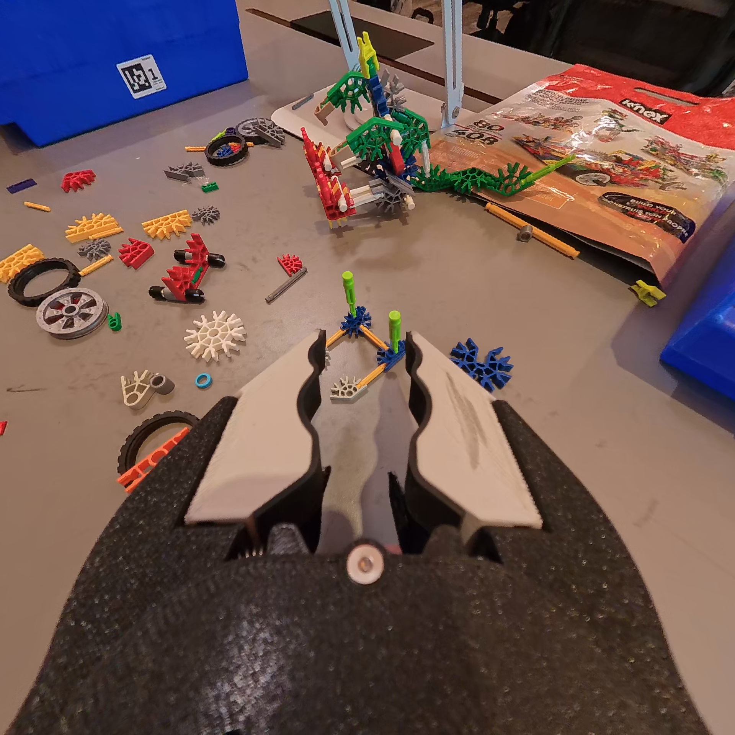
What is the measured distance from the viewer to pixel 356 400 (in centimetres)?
18.4

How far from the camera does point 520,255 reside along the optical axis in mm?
244

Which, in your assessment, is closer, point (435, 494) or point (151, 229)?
point (435, 494)

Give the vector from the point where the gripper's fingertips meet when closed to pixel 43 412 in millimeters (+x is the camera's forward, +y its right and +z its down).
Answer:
(30, -193, 42)

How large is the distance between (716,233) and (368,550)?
0.374m

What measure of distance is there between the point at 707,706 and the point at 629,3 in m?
1.512

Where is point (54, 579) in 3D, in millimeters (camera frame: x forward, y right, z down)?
(141, -144, 97)

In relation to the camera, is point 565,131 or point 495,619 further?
point 565,131

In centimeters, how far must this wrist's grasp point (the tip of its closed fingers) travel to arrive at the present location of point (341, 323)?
5.5

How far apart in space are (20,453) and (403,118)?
32.1cm

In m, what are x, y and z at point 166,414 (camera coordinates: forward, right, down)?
(0.174, -0.113, 0.027)

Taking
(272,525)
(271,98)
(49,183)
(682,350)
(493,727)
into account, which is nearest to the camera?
(493,727)

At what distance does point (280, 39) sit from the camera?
0.498 m

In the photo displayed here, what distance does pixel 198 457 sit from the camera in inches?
2.93

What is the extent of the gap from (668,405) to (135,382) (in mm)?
318

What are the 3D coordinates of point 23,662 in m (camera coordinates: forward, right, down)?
(0.127, -0.142, 0.122)

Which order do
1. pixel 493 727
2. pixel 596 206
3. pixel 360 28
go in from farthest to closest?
1. pixel 360 28
2. pixel 596 206
3. pixel 493 727

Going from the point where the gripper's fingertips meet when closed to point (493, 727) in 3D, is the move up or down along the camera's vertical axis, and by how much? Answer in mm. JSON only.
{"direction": "down", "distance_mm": 58}

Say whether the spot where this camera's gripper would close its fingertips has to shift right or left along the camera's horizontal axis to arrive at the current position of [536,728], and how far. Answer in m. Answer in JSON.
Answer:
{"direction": "right", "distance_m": 0.020}

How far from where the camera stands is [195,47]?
363 mm

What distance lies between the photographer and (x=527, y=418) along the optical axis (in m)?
0.177

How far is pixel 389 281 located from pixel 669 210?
226mm

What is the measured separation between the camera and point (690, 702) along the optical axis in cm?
4.1

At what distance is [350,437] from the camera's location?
0.173 metres

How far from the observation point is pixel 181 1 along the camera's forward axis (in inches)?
12.96

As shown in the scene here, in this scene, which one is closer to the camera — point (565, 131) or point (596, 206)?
point (596, 206)

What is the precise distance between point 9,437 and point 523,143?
461 mm
